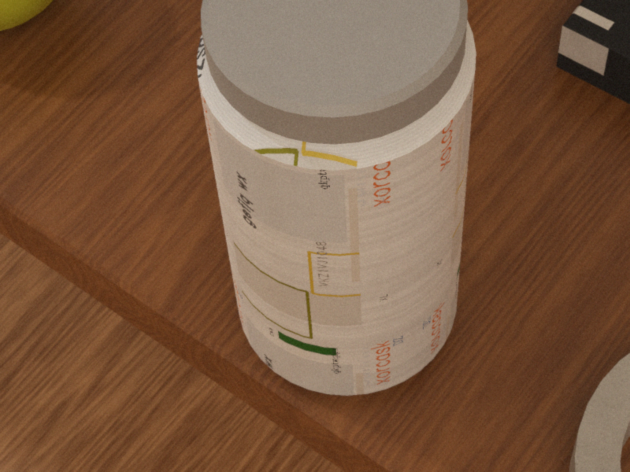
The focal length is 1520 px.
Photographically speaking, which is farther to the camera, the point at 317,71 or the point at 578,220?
the point at 578,220

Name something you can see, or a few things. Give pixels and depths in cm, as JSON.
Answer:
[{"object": "jar", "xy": [341, 178], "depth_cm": 37.5}]

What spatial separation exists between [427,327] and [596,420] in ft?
0.19

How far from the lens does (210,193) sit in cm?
52.9

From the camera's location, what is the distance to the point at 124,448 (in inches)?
54.59

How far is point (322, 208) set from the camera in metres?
0.39

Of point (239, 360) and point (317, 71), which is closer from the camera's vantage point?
point (317, 71)

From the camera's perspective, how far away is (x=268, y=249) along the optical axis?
416 mm

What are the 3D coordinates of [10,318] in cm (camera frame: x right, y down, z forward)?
(-29.3, 7.9, 146.3)

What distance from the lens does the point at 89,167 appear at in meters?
0.54

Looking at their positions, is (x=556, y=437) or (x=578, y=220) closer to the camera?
(x=556, y=437)

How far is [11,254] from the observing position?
1501mm

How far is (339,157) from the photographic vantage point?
0.37 metres

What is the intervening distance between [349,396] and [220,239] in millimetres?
74

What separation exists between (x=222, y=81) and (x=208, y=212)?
158mm

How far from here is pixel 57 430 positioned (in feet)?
4.59

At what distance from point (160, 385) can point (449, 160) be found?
105.3 cm

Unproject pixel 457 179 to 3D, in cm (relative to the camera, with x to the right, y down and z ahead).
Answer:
(3.9, -1.5, 41.0)
